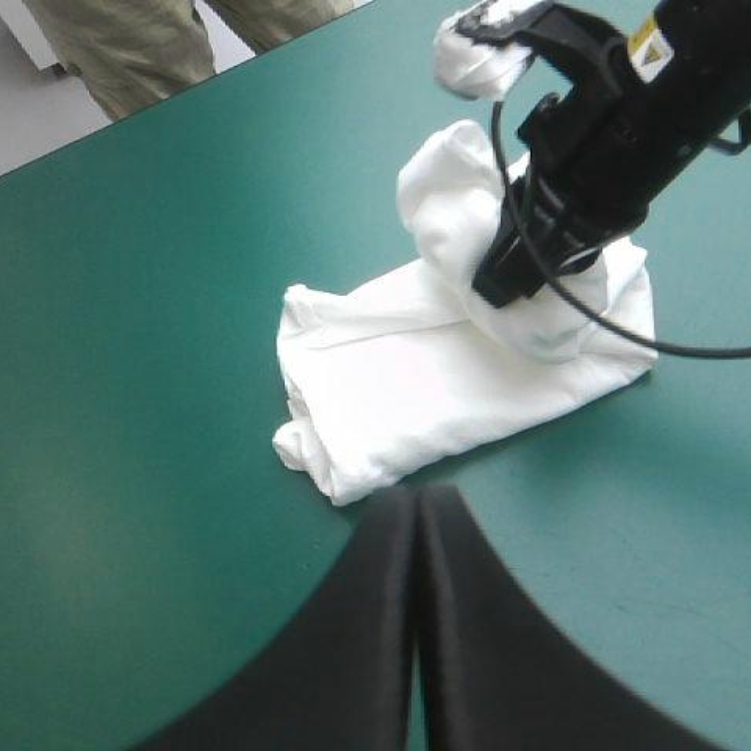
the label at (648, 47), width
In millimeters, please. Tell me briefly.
A grasp on the label at (648, 47) requires a jaw opening of about 17 millimeters.
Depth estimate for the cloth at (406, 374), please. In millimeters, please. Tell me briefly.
The cloth at (406, 374) appears at a camera distance of 503 millimeters.
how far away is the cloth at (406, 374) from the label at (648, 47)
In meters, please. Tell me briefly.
From the label at (648, 47) to the cloth at (406, 374) it is 0.253 meters.
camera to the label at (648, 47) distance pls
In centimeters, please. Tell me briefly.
The distance from the camera to the label at (648, 47) is 32.2 centimeters.
